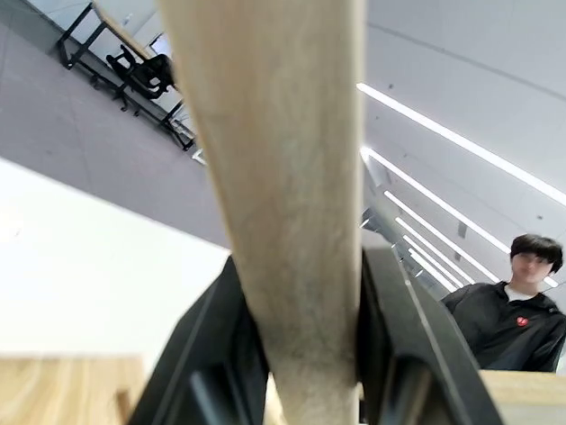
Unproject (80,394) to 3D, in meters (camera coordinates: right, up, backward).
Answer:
(-0.180, -0.162, -0.239)

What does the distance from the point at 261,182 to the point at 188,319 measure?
3.5 centimetres

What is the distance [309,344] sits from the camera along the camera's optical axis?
6.2 cm

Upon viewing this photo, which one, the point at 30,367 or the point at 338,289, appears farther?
the point at 30,367

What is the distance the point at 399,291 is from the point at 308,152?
3.7 cm

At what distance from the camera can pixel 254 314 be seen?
0.194 feet

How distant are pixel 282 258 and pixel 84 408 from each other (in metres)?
0.297

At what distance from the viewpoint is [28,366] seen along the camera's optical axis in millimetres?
227

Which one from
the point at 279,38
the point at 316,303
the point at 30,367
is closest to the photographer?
the point at 279,38

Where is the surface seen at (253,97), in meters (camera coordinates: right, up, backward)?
(-0.004, 0.016, -0.040)

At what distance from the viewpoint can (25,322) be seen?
25.6cm

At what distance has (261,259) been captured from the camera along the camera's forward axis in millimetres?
53

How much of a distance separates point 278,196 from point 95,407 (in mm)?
311

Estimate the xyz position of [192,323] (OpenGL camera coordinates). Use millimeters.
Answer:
(-19, -24, -57)

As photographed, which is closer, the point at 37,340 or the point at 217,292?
the point at 217,292

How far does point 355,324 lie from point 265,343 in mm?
22

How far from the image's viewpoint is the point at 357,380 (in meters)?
0.070

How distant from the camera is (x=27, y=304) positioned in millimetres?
272

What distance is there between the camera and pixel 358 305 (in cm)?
5.9

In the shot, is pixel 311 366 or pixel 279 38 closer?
pixel 279 38

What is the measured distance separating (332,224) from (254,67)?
2.8cm

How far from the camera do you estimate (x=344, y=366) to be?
6.6cm

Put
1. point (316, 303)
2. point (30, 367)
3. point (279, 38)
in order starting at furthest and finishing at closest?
1. point (30, 367)
2. point (316, 303)
3. point (279, 38)
